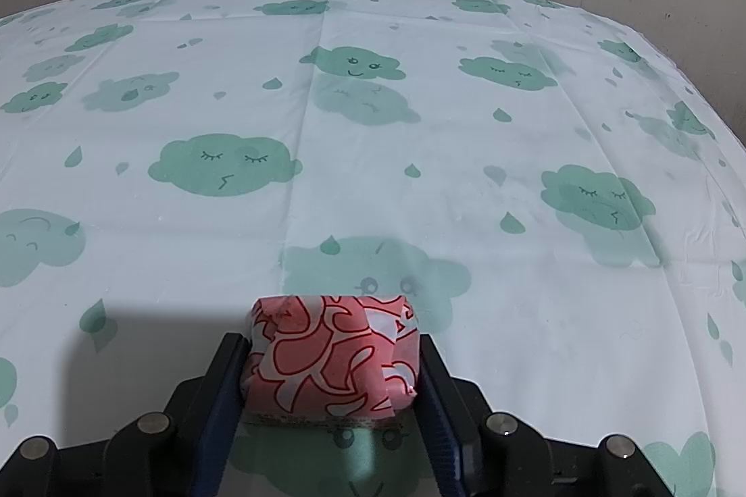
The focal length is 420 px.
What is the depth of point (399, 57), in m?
0.256
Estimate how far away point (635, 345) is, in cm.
12.3
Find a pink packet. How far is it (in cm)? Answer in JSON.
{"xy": [332, 355], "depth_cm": 10.0}
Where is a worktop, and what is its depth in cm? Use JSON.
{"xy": [332, 140], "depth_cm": 19.6}
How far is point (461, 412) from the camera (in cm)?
7.8
